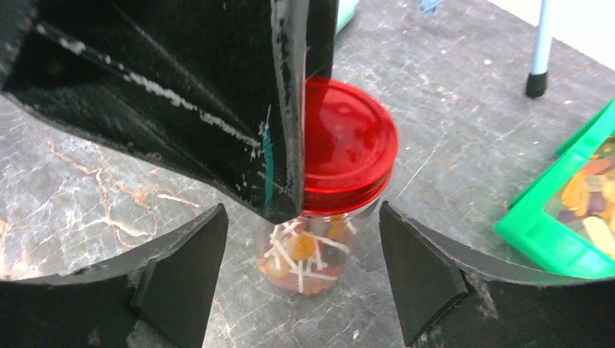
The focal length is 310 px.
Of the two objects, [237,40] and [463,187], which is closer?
[237,40]

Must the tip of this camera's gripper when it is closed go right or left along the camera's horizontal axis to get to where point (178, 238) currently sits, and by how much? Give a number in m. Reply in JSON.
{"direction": "left", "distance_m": 0.039}

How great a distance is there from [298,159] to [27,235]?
0.231 m

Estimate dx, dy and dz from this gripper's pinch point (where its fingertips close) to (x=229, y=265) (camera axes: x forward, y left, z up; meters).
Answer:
(0.060, 0.050, -0.044)

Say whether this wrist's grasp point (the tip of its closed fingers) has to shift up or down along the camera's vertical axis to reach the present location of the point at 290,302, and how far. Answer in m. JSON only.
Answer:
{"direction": "down", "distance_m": 0.064}

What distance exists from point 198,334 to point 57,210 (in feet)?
0.602

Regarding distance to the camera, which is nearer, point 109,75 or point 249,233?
point 109,75

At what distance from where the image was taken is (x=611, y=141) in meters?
0.265

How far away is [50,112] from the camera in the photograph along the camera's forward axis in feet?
0.216

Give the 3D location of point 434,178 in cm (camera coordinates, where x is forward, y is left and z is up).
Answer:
(26.8, -11.0, -0.3)

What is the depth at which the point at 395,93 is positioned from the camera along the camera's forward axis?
1.098 ft

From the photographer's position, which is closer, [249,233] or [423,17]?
[249,233]

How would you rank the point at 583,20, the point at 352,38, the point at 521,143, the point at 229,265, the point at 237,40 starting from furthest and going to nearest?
the point at 583,20 → the point at 352,38 → the point at 521,143 → the point at 229,265 → the point at 237,40

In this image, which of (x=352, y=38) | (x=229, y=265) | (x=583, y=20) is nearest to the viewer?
(x=229, y=265)

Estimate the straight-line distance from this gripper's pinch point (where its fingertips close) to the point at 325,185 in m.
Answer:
0.050

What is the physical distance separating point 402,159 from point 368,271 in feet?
0.366

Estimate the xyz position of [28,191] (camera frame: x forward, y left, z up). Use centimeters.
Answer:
(23.1, 20.6, -1.2)

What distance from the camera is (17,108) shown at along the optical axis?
11.00 inches

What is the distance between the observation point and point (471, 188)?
0.265 meters

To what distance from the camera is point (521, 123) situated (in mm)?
321

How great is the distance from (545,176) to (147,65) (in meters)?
0.227

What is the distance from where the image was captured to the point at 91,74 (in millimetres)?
62

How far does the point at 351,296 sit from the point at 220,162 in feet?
0.504

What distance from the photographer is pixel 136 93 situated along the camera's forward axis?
0.218ft

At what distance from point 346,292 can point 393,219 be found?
3.91 inches

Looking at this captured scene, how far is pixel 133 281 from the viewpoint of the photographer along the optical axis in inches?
2.70

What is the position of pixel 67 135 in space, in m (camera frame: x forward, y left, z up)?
(0.265, 0.204, 0.033)
